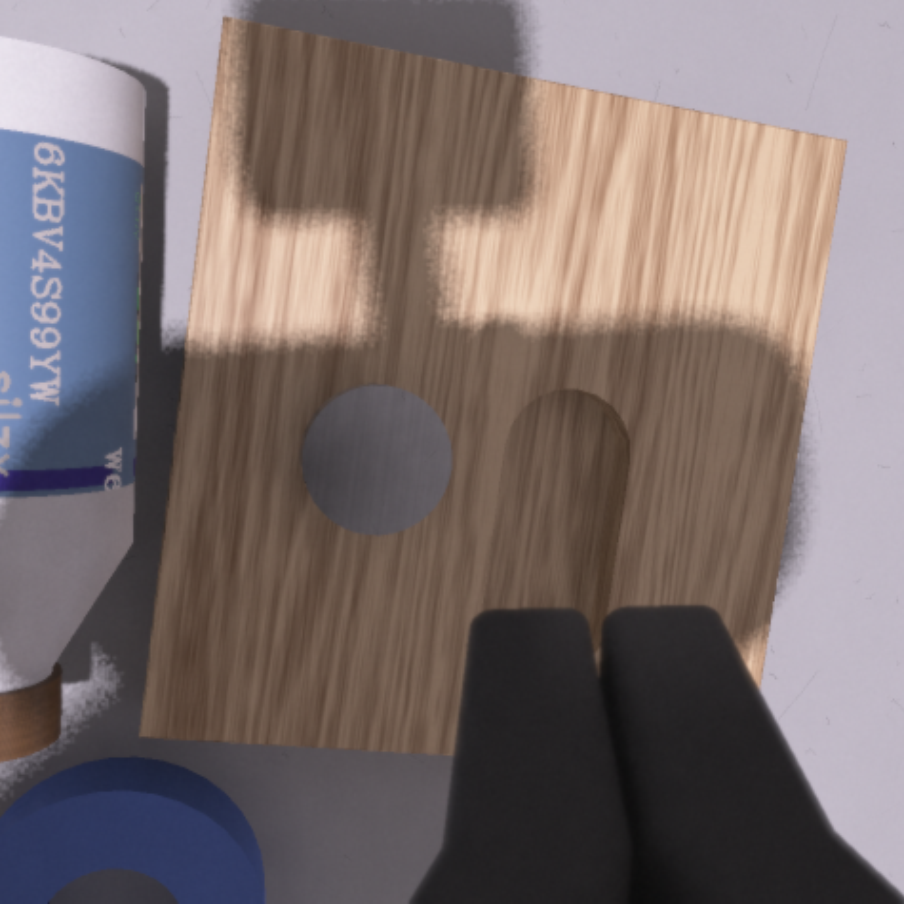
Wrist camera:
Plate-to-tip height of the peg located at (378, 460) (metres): 0.01 metres
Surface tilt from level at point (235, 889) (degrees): 0 deg
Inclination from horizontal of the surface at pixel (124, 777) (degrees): 90 deg
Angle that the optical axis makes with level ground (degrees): 77 deg
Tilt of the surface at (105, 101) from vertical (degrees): 35 deg
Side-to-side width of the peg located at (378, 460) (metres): 0.03 metres
